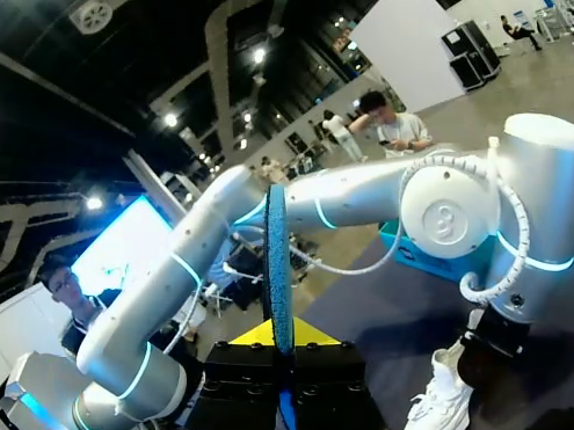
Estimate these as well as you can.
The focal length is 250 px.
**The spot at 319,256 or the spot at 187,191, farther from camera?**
the spot at 187,191

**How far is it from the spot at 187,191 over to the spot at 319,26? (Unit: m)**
6.28 m

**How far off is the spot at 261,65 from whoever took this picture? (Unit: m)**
6.48 m

